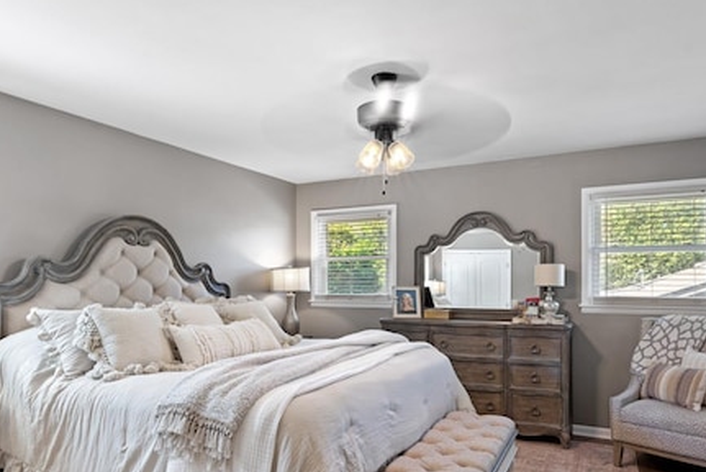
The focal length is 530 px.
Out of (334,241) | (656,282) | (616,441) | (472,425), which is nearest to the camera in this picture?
(472,425)

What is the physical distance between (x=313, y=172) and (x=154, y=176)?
5.55ft

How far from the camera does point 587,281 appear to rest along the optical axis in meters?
4.58

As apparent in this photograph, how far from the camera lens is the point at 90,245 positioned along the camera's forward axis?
3.60 meters

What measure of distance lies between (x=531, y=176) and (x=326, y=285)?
241 cm

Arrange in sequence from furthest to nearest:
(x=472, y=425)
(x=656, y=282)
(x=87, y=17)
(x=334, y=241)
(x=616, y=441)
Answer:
(x=334, y=241)
(x=656, y=282)
(x=616, y=441)
(x=472, y=425)
(x=87, y=17)

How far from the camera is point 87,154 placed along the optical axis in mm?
3753

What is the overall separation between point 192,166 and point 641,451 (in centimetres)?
410

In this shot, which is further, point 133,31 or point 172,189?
point 172,189

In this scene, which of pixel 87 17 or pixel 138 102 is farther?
pixel 138 102

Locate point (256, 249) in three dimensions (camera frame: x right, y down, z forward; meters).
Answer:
(-0.97, 0.15, 5.37)

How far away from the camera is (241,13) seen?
7.51 ft

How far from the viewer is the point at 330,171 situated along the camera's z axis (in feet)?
17.7

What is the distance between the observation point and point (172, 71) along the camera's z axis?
291cm

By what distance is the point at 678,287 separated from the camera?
14.1 ft

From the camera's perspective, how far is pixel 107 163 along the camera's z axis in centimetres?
389

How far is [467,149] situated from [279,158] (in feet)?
5.50

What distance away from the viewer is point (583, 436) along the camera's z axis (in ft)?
14.6

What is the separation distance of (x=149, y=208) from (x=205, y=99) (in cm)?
128

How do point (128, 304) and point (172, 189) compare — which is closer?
point (128, 304)

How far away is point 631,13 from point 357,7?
1.16 m

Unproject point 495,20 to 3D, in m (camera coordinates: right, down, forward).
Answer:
(0.62, -0.93, 2.33)

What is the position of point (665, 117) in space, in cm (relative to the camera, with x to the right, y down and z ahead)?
(217, -82, 370)
